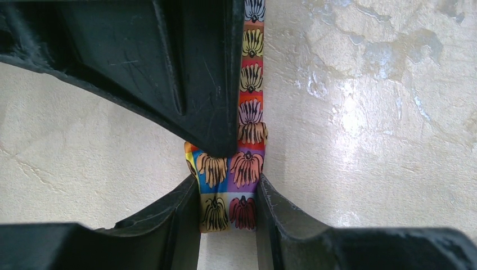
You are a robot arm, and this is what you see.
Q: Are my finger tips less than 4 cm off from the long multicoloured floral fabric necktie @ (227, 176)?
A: Yes.
